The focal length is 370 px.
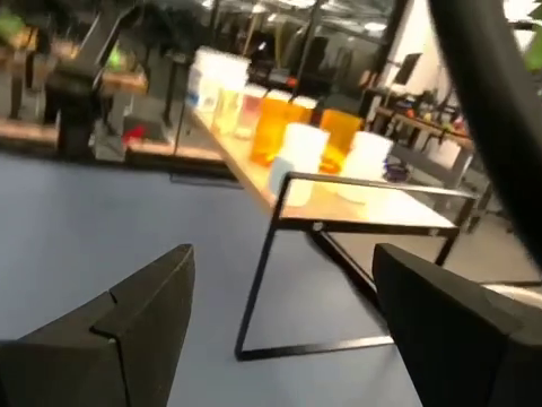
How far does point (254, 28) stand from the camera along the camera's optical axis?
395.4 cm

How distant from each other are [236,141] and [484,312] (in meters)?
0.391

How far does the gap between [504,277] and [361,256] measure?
108.38 inches

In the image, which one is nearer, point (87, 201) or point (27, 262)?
point (27, 262)

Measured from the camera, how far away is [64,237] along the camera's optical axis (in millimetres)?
411

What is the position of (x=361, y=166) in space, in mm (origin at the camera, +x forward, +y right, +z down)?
(344, 84, -34)

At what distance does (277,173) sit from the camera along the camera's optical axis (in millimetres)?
296

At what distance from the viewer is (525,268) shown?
299.9 cm

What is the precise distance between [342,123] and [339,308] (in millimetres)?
211

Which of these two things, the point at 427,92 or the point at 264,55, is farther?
the point at 264,55

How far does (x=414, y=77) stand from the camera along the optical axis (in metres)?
3.765

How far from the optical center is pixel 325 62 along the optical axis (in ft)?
14.276

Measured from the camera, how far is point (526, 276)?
2.863 metres

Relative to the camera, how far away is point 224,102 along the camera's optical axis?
0.457m

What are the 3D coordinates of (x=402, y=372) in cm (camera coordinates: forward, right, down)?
(36.6, 12.9, 16.6)

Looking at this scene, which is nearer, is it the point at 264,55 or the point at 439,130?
the point at 439,130

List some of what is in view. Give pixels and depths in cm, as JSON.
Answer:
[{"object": "shelf", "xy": [351, 198], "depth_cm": 34.5}]

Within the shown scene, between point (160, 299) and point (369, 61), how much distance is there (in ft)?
15.724
